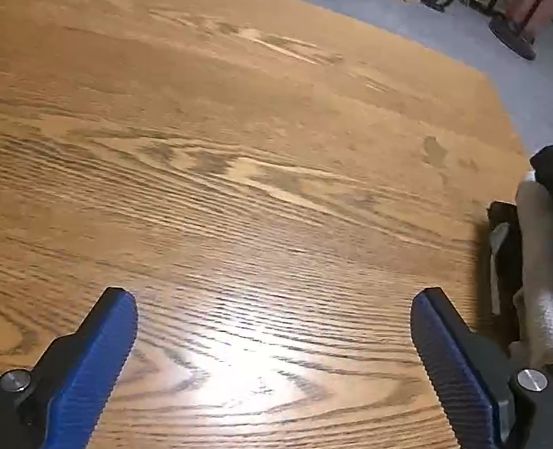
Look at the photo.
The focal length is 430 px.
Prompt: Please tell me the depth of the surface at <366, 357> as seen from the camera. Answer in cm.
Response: The surface at <366, 357> sits about 35.9 centimetres away.

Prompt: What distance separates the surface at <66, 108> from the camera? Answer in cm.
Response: Maybe 39.0 centimetres.

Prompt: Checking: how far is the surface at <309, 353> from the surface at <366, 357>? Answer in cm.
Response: They're about 5.5 centimetres apart.

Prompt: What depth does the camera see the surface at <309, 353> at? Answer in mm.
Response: I'd estimate 345 millimetres.

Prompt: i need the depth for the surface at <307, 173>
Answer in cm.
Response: Around 45.3 centimetres.

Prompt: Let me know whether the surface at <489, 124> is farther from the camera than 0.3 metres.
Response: Yep

